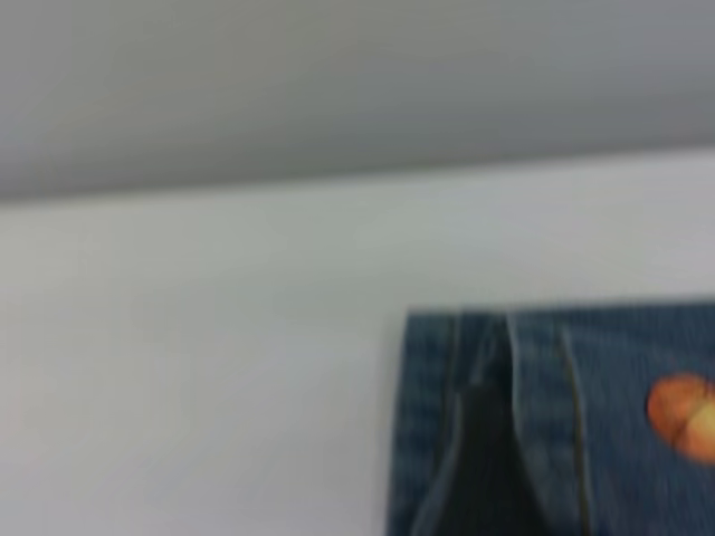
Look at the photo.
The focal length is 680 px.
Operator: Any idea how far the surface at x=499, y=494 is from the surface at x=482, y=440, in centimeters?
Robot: 1.4 centimeters
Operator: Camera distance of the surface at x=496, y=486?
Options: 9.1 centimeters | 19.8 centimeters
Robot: 9.1 centimeters
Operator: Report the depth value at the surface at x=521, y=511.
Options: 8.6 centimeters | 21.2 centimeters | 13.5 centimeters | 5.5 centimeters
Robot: 8.6 centimeters
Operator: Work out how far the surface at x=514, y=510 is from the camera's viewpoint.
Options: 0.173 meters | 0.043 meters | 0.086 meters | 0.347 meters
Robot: 0.086 meters
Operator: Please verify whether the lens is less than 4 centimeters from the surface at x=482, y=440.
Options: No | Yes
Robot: No
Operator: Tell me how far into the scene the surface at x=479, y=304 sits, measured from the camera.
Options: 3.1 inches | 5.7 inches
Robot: 5.7 inches
